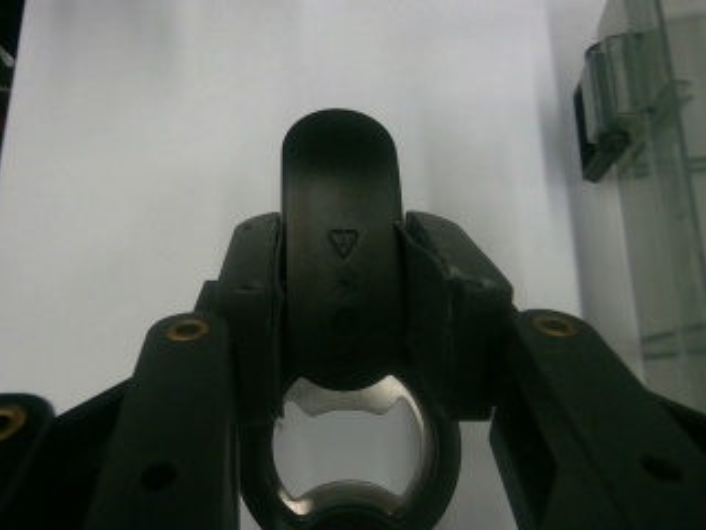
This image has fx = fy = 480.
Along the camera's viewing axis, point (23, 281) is 18.0 cm out.
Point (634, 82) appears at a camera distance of 11.2 cm.
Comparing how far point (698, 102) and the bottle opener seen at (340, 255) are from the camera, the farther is point (698, 102).
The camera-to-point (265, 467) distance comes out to 8.6 cm.
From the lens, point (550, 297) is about 13.6 cm away.
